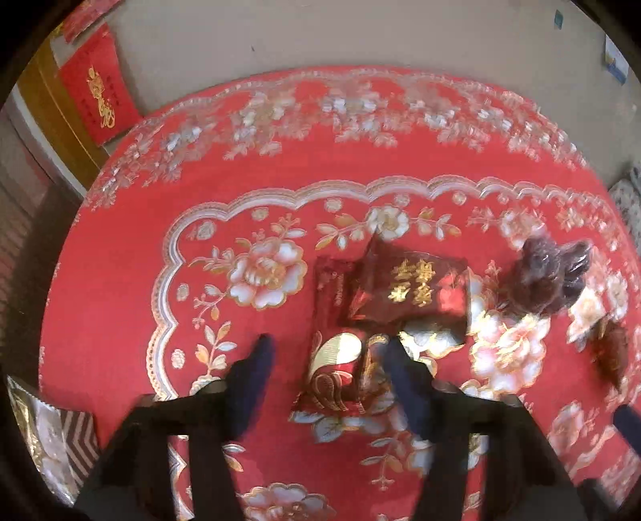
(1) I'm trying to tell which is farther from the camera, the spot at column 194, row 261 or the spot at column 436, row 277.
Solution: The spot at column 194, row 261 is further away.
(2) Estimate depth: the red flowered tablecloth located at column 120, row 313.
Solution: I'd say 14 cm.
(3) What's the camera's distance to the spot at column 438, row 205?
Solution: Looks like 16 cm.
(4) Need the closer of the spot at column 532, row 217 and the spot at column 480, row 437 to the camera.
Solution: That's the spot at column 480, row 437.
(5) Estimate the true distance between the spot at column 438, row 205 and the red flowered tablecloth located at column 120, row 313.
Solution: Best guess: 25 cm.
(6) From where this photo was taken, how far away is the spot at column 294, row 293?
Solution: I'd say 14 cm.
